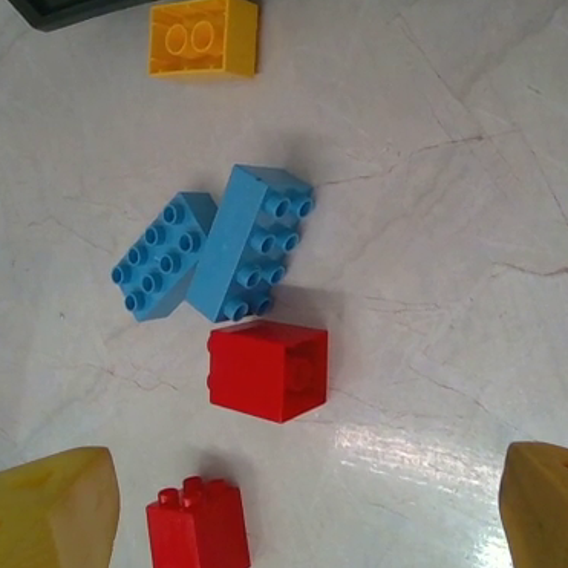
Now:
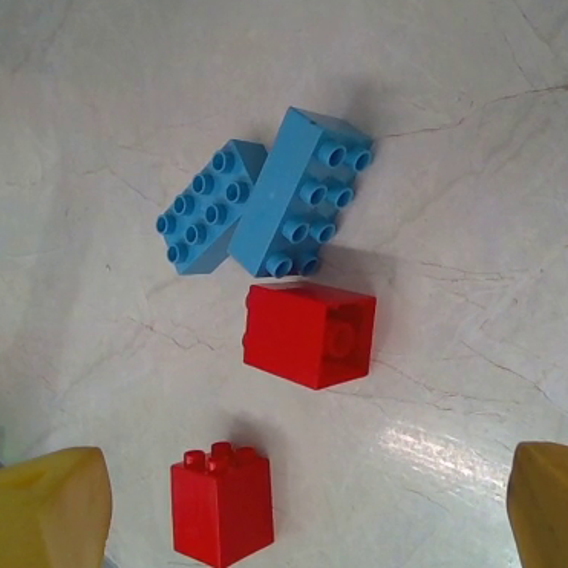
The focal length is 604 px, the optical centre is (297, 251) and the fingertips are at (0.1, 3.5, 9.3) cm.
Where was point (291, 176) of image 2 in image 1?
[242, 229]
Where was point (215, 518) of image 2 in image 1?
[193, 551]
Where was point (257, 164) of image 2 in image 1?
[208, 216]
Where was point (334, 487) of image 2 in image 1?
[303, 509]
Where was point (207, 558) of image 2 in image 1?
out of view
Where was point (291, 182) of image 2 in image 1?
[242, 234]
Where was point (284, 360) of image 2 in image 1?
[248, 398]
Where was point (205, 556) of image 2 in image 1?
out of view
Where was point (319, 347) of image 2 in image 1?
[281, 383]
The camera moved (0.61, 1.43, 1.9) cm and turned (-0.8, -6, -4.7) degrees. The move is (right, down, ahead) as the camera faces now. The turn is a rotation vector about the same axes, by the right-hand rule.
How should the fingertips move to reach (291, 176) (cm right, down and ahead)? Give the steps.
Match in image 1: (242, 229)
Lens distortion: small
Without the rotation = (242, 229) rotated by (0.8, 6, 4.7) degrees = (308, 219)
Parallax in y = 219 - 176 = 43 px
Pixels from centre = 219 - 251 = -32 px
Depth = (focal length * move down - pixels from centre * move ahead) / parallax = (604 * 1.43 - (-32) * 1.9) / 43 = (863.72 - (-60.8)) / 43 = 924.52 / 43 = 21.5 cm
Right of the camera = (x - centre x) * depth / focal length = (291 - 297) * 21.5 / 604 = -0.2 cm
Down from the camera = (y - centre y) * depth / focal length = (176 - 251) * 21.5 / 604 = -2.7 cm
Offset = (right, down, depth) - fingertips = (-0.2, -2.7, 21.5) - (0.1, 3.5, 9.3) = (-0.3, -6.2, 12.2) cm
Would closing now pinch that exact spot? no
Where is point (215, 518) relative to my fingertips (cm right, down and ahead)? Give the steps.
Match in image 1: (193, 551)
Lens distortion: small
Without the rotation = (193, 551) rotated by (0.8, 6, 4.7) degrees = (234, 530)
Parallax in x = 234 - 215 = 19 px
Pixels from centre = 234 - 297 = -63 px
Depth = (focal length * move right - pixels from centre * move ahead) / parallax = (604 * 0.61 - (-63) * 1.9) / 19 = (368.44 - (-119.7)) / 19 = 488.14 / 19 = 25.7 cm
Right of the camera = (x - centre x) * depth / focal length = (215 - 297) * 25.7 / 604 = -3.5 cm
Down from the camera = (y - centre y) * depth / focal length = (518 - 251) * 25.7 / 604 = 11.4 cm
Offset = (right, down, depth) - fingertips = (-3.5, 11.4, 25.7) - (0.1, 3.5, 9.3) = (-3.6, 7.9, 16.4) cm
Would closing now pinch that exact spot? no
